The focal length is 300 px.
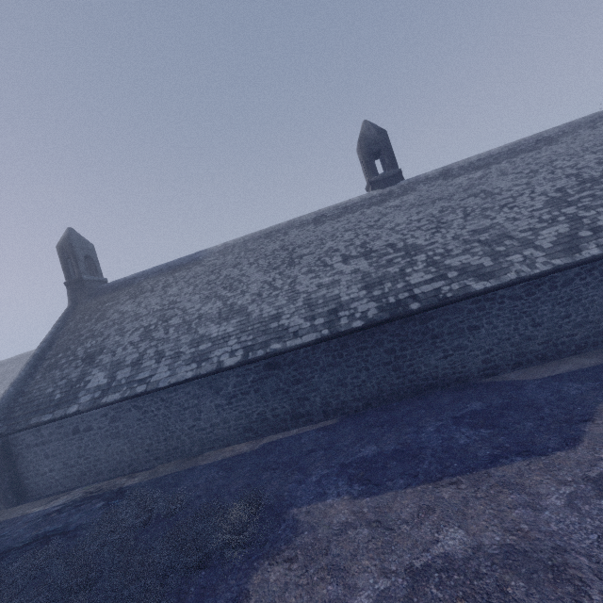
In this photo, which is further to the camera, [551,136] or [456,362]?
[551,136]

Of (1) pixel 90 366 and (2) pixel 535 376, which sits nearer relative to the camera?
(2) pixel 535 376

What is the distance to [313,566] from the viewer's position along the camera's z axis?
492 cm

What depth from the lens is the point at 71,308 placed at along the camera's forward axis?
1759 centimetres

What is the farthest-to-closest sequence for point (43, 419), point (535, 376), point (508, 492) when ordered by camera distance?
point (43, 419) > point (535, 376) > point (508, 492)

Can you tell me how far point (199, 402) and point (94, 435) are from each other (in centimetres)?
456

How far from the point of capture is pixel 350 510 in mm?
5934

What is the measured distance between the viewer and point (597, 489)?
471 cm

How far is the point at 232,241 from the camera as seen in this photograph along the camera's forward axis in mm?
17656

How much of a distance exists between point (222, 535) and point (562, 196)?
15.9m

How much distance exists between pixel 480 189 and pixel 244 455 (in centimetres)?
1514

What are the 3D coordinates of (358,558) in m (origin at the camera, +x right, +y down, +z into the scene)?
(0.91, 4.10, 4.82)

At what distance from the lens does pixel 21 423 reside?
12.2 m

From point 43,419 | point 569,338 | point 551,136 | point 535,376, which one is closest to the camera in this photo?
point 535,376

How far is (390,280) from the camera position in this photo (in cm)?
1148

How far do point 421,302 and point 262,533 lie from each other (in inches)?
313

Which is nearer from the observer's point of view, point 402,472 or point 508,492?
point 508,492

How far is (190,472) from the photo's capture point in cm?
996

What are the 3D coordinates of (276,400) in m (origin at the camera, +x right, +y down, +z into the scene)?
(-0.91, 3.61, 10.94)

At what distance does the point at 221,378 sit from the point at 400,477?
699cm

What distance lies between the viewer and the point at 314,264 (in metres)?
13.7

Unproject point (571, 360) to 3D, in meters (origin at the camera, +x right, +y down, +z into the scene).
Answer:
(8.46, 1.85, 9.45)

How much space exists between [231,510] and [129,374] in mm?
8162
